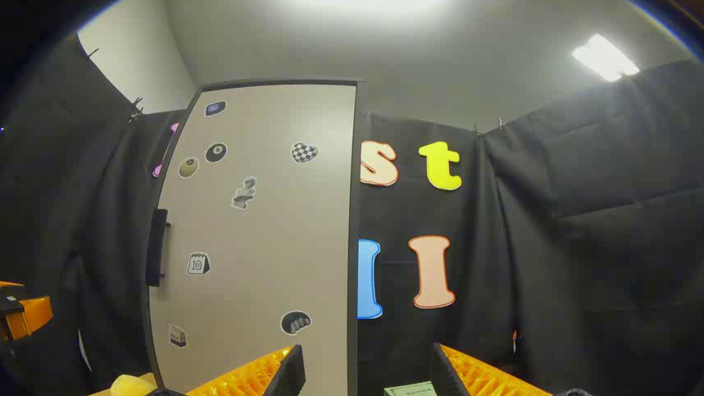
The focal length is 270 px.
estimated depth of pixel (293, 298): 37.6 centimetres
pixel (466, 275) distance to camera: 94.2 centimetres
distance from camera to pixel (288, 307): 37.0 centimetres
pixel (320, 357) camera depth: 34.4 centimetres
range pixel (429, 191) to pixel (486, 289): 54.1 centimetres
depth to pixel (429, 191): 114.3 centimetres
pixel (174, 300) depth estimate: 35.1 centimetres
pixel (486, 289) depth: 82.6 centimetres
